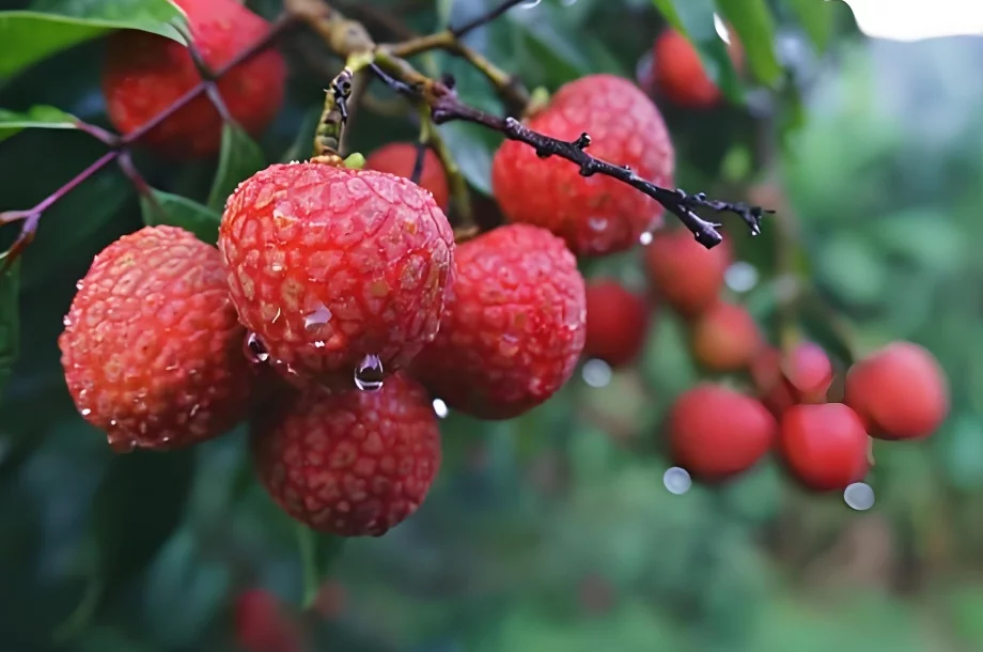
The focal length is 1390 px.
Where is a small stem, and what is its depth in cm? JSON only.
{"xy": [218, 73], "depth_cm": 26.1}
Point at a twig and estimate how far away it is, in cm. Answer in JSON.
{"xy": [607, 169], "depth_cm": 20.9}
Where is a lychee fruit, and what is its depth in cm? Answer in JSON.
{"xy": [336, 267], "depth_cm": 20.1}
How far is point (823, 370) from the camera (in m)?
0.374
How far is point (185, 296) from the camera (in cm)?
22.2
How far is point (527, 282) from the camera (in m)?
0.238
